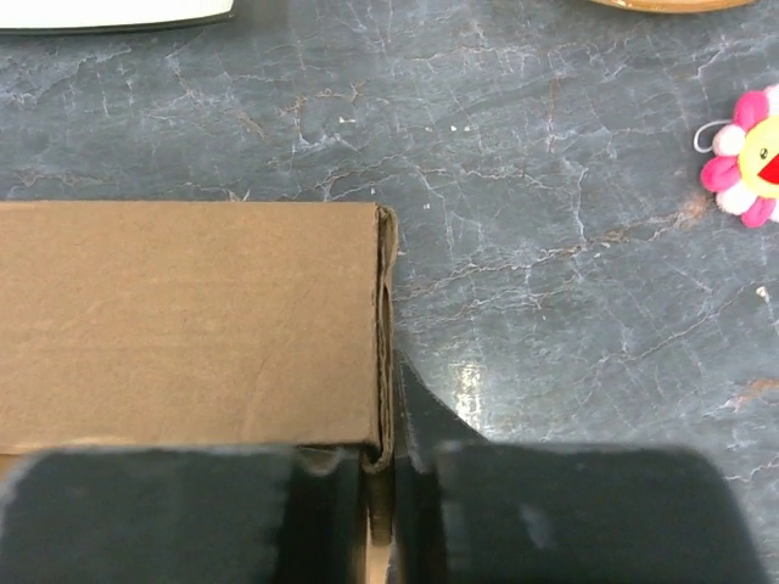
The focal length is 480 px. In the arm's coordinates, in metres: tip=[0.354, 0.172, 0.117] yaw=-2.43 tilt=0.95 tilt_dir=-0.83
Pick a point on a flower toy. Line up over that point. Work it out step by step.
Flower toy: pixel (743, 173)
Spot straight below the gripper: (389, 348)
Offset right in the image ≈ 0.177 m
Offset up in the image ≈ 0.087 m
Image right, in the arm's axes = (cos(yaw), sin(yaw)) = (cos(-2.43), sin(-2.43)) = (-0.757, -0.653)
Image up, in the arm's axes = (-sin(yaw), cos(yaw)) = (0.653, -0.757)
Move = offset right · image right + offset up · image up = 0.177 · (-0.757, -0.653) + 0.087 · (0.653, -0.757) = (-0.077, -0.181) m
Goal = tip + move = (0.354, 0.172) + (-0.077, -0.181) = (0.277, -0.009) m
Distance to move = √((-0.077)² + (-0.181)²) = 0.197 m
Lined up to begin with (within 0.02 m)? 0.197 ≥ 0.02, so no
